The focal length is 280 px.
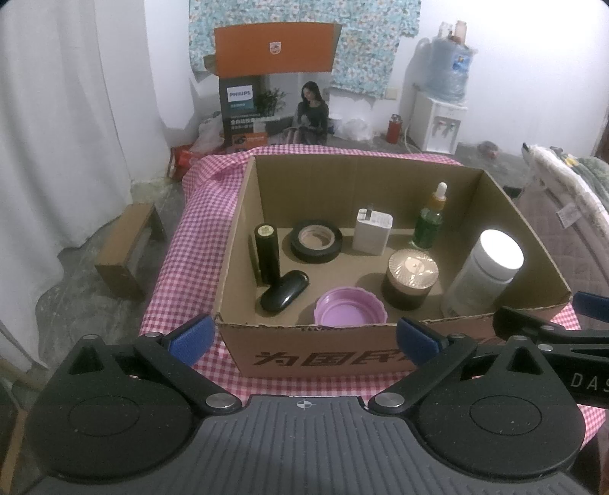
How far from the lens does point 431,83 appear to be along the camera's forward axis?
136.3 centimetres

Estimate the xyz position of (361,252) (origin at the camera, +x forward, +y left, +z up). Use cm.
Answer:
(35.8, -7.0, 0.0)

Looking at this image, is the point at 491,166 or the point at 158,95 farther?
the point at 491,166

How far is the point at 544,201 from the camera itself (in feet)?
1.847

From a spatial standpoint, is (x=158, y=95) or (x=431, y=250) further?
(x=158, y=95)

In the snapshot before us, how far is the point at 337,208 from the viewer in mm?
364

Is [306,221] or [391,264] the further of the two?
[306,221]

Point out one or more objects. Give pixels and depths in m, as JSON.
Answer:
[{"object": "open cardboard box", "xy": [381, 356], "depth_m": 0.206}, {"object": "small wooden stool", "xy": [129, 251], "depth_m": 0.743}, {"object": "pink lid", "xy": [349, 307], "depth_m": 0.295}, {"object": "black tape roll", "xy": [316, 241], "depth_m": 0.360}, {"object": "black oval case", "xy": [284, 291], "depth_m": 0.298}, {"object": "green dropper bottle", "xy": [429, 225], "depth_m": 0.336}]

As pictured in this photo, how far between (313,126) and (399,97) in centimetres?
86.5

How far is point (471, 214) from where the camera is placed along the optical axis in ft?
1.168

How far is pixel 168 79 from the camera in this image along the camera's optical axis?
107.3cm

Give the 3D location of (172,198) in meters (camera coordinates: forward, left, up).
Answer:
(1.185, 0.608, 0.245)

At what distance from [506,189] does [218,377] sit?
35.29 inches

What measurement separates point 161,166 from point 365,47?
132.0 cm

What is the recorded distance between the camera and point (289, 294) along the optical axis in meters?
0.297

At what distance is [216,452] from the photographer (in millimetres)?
43

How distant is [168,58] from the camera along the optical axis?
1.015m

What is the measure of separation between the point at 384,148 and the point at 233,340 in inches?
63.76
